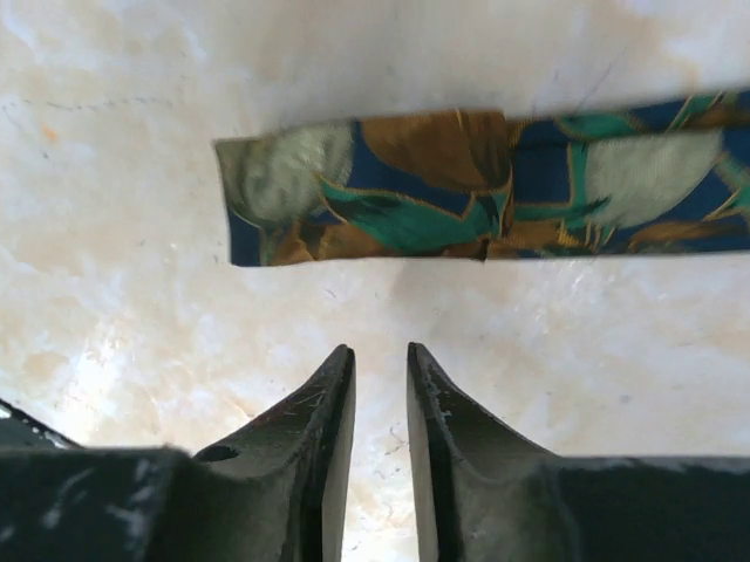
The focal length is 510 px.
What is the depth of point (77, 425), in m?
0.228
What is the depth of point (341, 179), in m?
0.130
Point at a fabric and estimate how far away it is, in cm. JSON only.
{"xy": [727, 170], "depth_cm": 14.6}
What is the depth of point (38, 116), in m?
0.188
